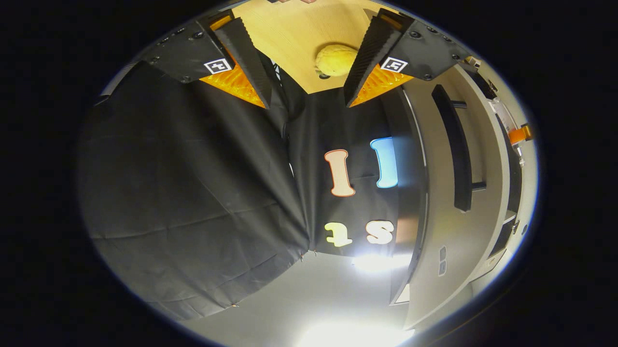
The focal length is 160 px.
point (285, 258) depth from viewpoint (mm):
874
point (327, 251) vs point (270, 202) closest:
point (270, 202)
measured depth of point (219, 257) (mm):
477
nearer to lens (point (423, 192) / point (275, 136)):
point (423, 192)
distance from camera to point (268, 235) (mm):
771
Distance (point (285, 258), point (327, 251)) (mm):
437
